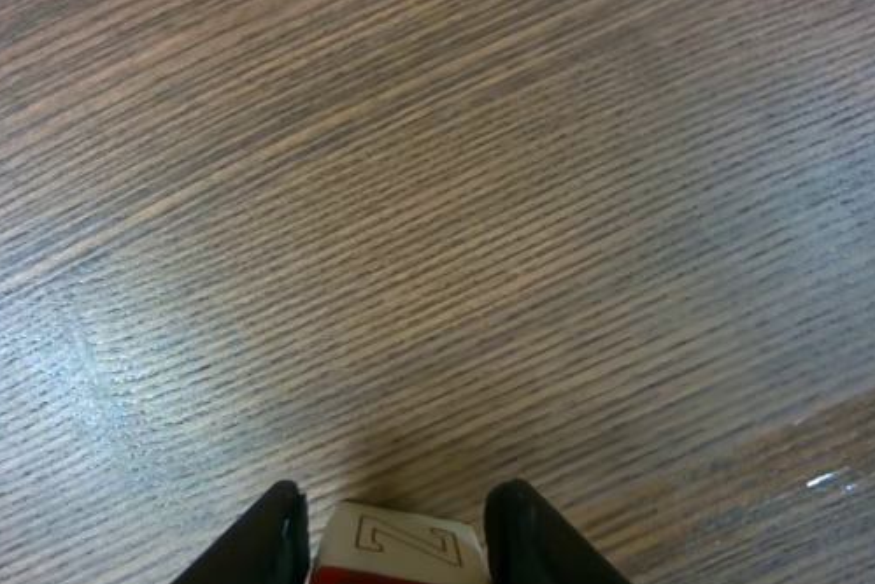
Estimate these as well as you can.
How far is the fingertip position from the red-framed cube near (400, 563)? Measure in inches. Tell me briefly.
0.5 in in a straight line.

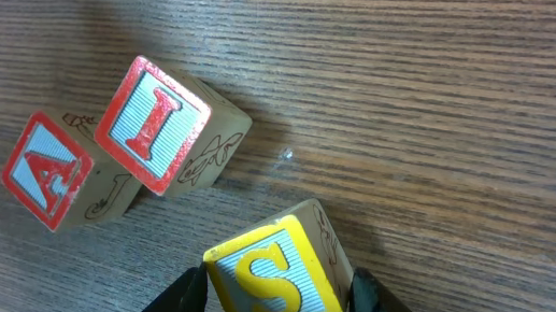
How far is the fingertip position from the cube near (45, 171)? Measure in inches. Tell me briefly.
3.2 in in a straight line.

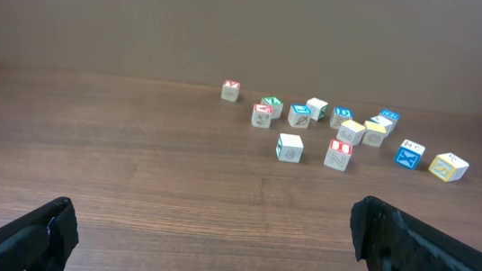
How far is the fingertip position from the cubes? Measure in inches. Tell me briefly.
13.2 in in a straight line.

